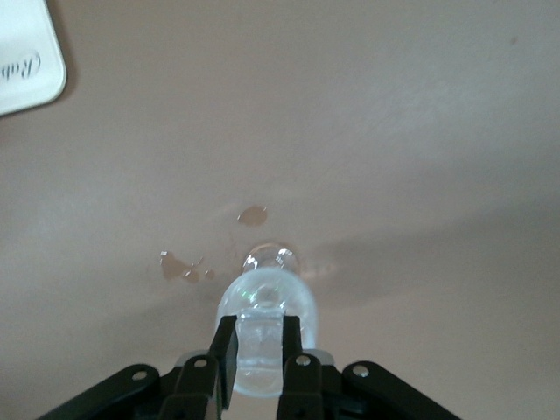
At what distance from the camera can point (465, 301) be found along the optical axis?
412 millimetres

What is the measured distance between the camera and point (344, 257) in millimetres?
410

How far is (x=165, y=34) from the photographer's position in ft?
1.287

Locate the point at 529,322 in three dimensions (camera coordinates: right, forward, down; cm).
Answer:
(30.5, 41.3, 13.7)

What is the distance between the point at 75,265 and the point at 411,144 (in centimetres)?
43.4

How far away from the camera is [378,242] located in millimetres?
408

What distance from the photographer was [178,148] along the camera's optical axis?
1.321ft

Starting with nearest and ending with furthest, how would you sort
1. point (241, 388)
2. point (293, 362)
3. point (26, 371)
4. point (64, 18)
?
point (293, 362) → point (241, 388) → point (64, 18) → point (26, 371)

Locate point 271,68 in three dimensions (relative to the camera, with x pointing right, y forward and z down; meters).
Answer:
(-0.012, 0.394, -0.167)

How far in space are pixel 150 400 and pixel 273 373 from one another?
3.16 inches

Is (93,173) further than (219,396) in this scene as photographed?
Yes

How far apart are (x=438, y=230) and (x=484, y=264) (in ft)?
0.232

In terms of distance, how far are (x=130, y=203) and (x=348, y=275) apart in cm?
27.8

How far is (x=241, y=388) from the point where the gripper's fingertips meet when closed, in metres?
0.034

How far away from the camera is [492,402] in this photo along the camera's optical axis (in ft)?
1.385

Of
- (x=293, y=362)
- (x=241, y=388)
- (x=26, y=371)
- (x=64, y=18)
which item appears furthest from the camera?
(x=26, y=371)

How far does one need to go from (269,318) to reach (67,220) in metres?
0.355

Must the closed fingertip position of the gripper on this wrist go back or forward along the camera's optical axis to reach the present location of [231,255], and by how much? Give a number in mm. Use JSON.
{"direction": "forward", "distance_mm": 248}

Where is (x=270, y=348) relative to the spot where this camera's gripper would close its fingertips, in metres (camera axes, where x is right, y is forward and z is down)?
(0.005, 0.004, 0.008)

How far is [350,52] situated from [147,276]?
0.363 meters

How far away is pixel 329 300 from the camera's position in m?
0.415

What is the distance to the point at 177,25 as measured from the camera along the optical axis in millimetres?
391

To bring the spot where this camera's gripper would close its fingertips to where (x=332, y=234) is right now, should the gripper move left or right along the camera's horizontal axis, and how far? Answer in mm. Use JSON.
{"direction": "right", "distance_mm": 71}

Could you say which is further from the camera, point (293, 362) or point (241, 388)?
point (241, 388)

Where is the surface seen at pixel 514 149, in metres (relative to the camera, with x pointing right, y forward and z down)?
(0.275, 0.397, -0.074)

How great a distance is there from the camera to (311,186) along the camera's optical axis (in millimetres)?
404
